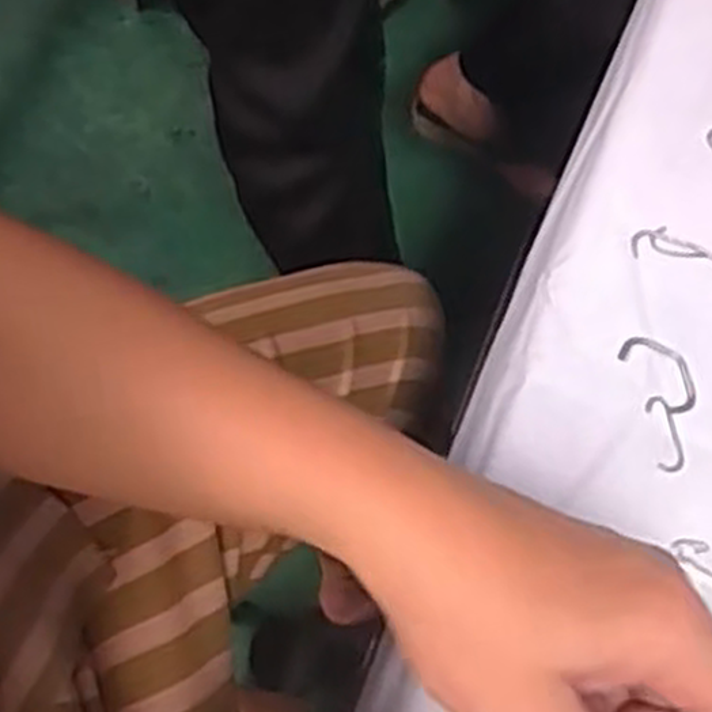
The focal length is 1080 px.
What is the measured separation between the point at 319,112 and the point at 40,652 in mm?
545

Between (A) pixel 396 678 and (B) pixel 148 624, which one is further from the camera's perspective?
(B) pixel 148 624

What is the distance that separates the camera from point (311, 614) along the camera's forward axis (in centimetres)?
115.5

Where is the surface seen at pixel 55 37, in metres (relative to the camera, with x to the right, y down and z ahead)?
(-0.370, -0.391, 1.293)

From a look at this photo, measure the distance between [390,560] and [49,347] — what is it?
0.120 metres

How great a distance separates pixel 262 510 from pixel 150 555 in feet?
0.613

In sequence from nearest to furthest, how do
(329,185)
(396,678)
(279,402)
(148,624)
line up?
1. (279,402)
2. (396,678)
3. (148,624)
4. (329,185)

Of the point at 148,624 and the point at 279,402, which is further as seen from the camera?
the point at 148,624

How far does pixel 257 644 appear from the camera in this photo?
1.157 meters

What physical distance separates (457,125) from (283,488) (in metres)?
0.889

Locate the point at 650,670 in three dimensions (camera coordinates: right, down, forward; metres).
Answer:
(0.074, 0.079, 0.281)

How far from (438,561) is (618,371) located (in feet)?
0.549

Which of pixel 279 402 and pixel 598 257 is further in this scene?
pixel 598 257

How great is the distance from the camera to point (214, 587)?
19.81 inches

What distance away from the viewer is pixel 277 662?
1.150 metres

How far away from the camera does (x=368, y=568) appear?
303 millimetres

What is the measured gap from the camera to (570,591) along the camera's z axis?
284mm

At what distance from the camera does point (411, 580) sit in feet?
0.974

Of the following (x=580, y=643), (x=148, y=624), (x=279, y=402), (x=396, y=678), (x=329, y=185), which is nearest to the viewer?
(x=580, y=643)

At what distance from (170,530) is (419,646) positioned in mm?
223

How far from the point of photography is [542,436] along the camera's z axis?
427 millimetres

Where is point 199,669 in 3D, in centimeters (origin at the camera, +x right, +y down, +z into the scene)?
(-7.0, 13.9, 49.0)

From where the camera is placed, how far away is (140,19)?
1.304 m
